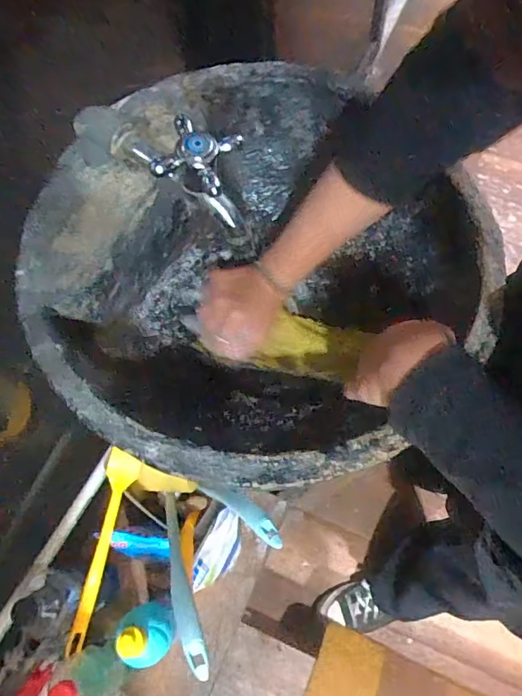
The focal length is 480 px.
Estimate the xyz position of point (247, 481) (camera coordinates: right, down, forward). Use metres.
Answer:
(-0.009, 0.090, 0.323)

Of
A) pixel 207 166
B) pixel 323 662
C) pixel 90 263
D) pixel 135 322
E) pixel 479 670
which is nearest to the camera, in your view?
pixel 207 166

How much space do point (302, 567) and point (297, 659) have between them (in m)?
0.236

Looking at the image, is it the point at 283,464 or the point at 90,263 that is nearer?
the point at 283,464

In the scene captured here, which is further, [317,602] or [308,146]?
[317,602]

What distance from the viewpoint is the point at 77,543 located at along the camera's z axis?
82.7 cm

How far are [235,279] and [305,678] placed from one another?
2.423ft

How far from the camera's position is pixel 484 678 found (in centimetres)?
96.6

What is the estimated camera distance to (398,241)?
0.492 m

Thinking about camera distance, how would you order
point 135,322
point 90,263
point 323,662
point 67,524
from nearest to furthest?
point 90,263 → point 135,322 → point 67,524 → point 323,662

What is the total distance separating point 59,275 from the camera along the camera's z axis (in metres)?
0.373

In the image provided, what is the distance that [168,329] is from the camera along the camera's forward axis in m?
0.503

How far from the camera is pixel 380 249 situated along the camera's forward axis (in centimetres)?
50.7

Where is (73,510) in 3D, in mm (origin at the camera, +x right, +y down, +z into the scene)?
(-297, 256, 756)

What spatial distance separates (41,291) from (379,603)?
90.8 centimetres

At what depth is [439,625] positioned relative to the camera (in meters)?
1.022

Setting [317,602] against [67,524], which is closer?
[67,524]

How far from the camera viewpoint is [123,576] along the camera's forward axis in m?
0.822

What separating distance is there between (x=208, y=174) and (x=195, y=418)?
221 millimetres

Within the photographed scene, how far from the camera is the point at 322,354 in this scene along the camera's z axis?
0.496 meters

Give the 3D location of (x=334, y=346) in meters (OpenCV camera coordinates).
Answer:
(0.076, -0.001, 0.494)

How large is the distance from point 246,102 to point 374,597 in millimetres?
928

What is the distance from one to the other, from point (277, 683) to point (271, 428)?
25.33 inches
